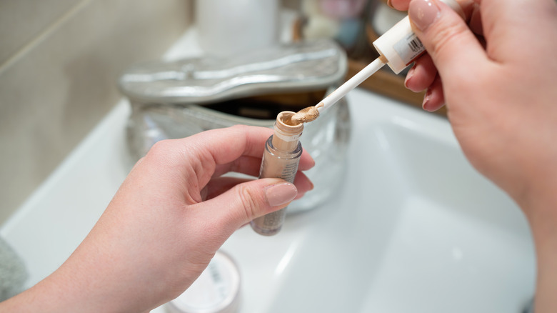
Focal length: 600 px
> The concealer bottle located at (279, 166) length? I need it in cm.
Tip to tip, the concealer bottle located at (279, 166) measures about 6.9 centimeters.
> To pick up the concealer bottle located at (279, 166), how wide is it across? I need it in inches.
A grasp on the concealer bottle located at (279, 166) requires a jaw opening of about 0.8 inches.
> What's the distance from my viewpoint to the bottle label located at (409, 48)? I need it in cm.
In camera coordinates, the bottle label located at (409, 48) has a depth of 32.5 centimeters.
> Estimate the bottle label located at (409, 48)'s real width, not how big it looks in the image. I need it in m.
The breadth of the bottle label located at (409, 48) is about 0.014 meters.
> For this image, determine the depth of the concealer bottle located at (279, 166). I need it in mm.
The distance between the lens and the concealer bottle located at (279, 166) is 333 millimeters.
